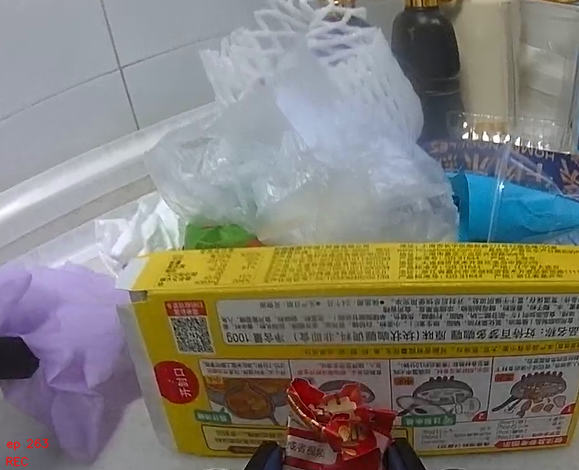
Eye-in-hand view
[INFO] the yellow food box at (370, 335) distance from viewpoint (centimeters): 15.5
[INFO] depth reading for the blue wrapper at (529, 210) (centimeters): 21.1
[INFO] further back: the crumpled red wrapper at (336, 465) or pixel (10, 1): pixel (10, 1)
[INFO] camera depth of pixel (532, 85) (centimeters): 35.5
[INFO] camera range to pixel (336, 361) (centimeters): 16.1
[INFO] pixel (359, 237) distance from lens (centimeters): 17.4
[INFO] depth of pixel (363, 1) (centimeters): 38.1
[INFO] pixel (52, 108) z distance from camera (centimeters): 31.4
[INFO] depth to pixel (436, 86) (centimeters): 34.1
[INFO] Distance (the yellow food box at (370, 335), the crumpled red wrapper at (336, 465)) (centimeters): 4.5
